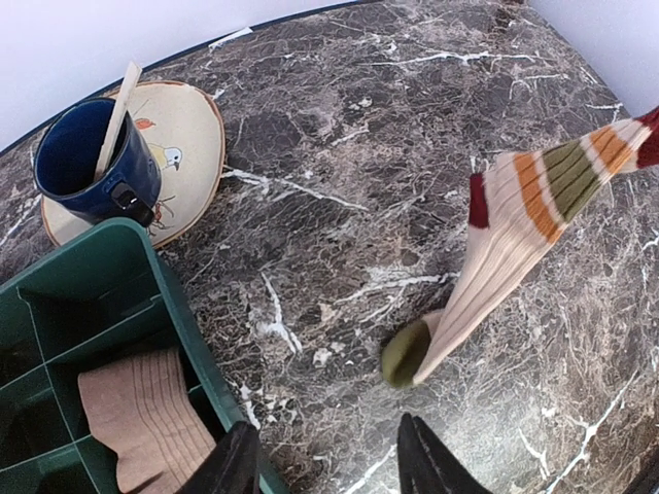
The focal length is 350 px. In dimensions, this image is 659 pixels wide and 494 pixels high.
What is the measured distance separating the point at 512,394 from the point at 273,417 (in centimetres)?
20.7

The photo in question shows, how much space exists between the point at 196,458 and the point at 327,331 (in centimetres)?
14.1

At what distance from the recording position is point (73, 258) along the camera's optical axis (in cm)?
20.9

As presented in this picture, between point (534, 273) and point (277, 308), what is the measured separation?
0.244 meters

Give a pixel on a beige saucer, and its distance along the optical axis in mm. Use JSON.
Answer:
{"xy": [191, 134], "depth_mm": 310}

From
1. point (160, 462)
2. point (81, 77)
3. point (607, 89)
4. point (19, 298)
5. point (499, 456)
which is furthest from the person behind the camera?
point (607, 89)

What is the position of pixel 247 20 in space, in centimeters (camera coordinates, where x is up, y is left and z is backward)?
(30.1, 9.7, -39.3)

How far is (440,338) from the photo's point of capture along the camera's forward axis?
0.234 meters

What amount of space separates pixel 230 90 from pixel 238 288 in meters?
0.216

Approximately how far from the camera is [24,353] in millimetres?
244

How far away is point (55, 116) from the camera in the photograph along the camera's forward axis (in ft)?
1.128

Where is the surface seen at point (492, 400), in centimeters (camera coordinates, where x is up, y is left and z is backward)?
(-13.2, -14.8, -26.2)

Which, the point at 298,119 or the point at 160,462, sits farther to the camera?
the point at 298,119

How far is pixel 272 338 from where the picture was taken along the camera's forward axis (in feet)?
0.891

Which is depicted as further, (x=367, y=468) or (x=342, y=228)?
(x=342, y=228)

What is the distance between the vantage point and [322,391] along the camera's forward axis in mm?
261

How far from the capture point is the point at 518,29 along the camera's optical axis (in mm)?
431

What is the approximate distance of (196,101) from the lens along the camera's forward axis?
1.022ft

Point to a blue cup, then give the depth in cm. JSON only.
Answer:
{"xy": [88, 160], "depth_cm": 26.0}

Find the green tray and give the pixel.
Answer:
[154,278]
